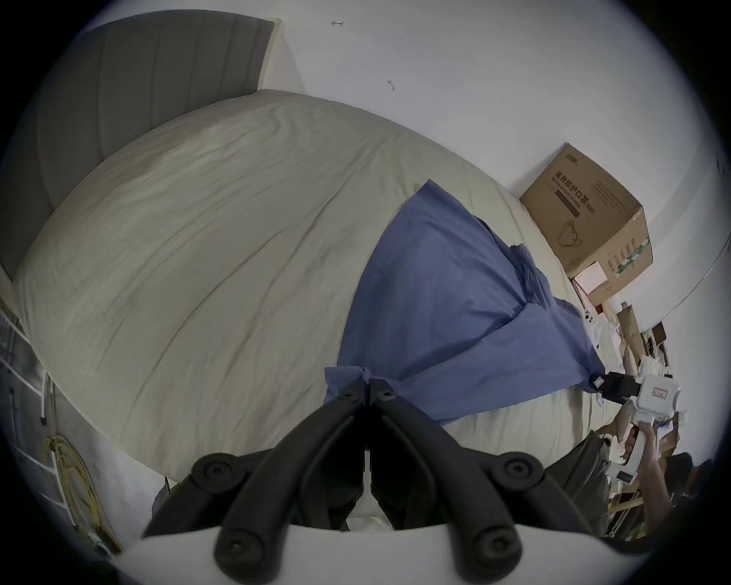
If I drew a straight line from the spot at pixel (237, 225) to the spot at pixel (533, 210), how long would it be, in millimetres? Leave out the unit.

1310

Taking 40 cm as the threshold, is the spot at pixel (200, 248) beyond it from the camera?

no

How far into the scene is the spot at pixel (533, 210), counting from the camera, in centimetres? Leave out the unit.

88.8

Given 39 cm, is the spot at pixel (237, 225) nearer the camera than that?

yes

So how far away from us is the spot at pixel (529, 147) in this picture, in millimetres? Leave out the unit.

745

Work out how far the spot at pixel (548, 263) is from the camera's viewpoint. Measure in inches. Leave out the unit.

21.7

